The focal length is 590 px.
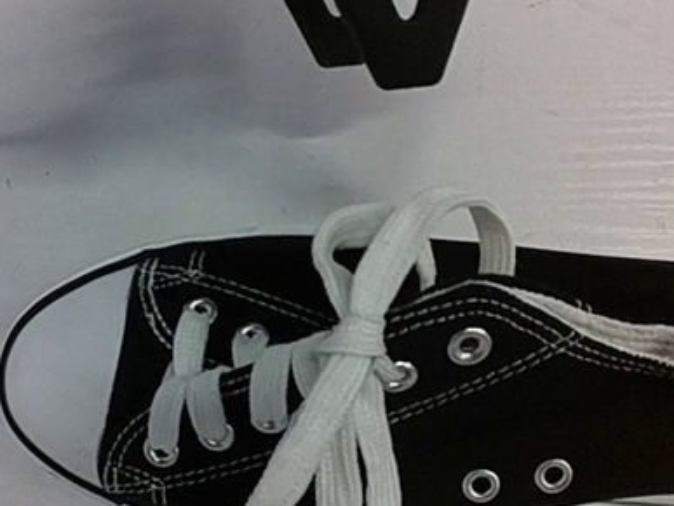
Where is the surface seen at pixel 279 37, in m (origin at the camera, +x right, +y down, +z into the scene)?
(-0.022, -0.087, 0.227)

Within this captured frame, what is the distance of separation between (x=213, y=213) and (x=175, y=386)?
8.3 cm

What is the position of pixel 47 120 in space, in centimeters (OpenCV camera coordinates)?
(-13.3, -6.2, 24.7)

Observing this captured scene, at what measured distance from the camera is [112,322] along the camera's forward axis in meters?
0.163

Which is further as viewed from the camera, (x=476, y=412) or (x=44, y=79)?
(x=44, y=79)

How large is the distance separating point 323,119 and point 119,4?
0.437 ft

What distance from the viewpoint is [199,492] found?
0.484ft

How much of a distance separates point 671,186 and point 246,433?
0.496 ft

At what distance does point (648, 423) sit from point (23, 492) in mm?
211

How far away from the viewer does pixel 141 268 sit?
0.170m

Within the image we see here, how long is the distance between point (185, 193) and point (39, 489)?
0.127 m

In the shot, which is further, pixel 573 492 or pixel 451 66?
pixel 451 66

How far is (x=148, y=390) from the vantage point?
0.154 metres

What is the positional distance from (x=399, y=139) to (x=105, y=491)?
0.484 feet

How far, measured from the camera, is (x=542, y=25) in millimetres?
202

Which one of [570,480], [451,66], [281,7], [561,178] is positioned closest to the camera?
[570,480]

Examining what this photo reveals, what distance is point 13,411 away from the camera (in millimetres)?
160

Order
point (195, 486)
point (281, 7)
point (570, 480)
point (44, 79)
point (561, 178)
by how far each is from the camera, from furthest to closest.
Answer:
point (44, 79), point (281, 7), point (561, 178), point (195, 486), point (570, 480)

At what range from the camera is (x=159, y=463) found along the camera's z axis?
14.6 cm

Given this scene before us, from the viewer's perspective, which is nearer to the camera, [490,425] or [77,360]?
[490,425]

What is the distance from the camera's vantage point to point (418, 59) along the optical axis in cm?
12.4

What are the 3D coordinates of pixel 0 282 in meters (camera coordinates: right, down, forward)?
(-0.143, 0.014, 0.225)

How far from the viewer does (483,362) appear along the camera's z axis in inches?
5.01
